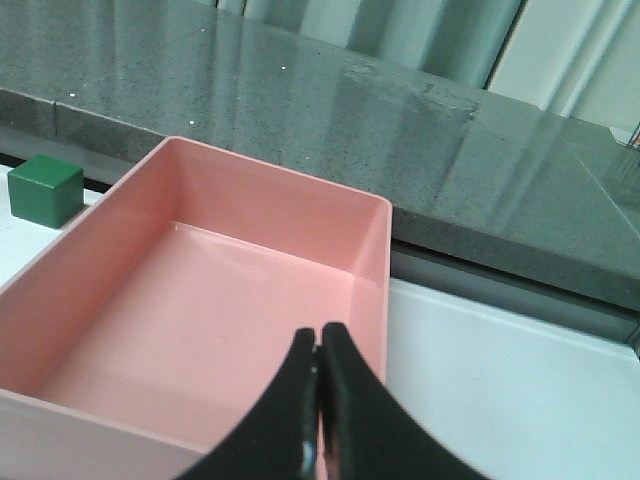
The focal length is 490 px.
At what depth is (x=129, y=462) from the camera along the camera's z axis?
0.255m

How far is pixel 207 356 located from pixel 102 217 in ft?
0.462

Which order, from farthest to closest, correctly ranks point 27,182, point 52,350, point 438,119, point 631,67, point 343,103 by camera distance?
point 631,67 > point 438,119 > point 343,103 > point 27,182 > point 52,350

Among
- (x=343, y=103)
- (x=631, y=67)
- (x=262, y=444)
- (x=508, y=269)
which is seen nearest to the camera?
(x=262, y=444)

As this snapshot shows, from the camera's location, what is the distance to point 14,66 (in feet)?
1.837

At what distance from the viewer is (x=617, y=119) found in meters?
1.075

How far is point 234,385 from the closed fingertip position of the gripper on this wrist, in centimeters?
30.2

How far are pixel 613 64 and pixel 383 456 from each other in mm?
1188

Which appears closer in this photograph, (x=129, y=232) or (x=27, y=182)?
(x=129, y=232)

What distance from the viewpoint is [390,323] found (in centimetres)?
51.2

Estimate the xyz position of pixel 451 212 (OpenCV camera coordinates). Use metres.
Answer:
(0.149, -0.018, 0.545)

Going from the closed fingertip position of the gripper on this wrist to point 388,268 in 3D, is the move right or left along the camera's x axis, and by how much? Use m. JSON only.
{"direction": "right", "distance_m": 0.058}

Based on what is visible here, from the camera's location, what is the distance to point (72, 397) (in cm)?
35.2

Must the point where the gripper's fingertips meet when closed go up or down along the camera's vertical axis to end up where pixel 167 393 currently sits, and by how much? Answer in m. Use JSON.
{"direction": "down", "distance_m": 0.093}

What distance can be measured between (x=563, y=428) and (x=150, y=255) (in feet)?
1.393

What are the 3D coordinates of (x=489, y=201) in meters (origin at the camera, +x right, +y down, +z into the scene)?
(0.208, -0.033, 0.595)

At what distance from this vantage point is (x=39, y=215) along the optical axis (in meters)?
0.498

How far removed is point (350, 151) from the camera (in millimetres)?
615

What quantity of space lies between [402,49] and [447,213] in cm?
67.3

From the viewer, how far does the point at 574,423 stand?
462 mm

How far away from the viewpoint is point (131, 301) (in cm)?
44.0

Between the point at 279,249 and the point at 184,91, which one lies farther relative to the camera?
the point at 184,91

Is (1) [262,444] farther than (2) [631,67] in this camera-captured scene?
No

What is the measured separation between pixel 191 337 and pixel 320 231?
182 millimetres

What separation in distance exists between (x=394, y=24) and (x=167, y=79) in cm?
62.0

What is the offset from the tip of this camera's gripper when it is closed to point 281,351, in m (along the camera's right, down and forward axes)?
(-0.034, 0.077, 0.320)

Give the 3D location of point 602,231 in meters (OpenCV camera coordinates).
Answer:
(0.349, 0.004, 0.607)
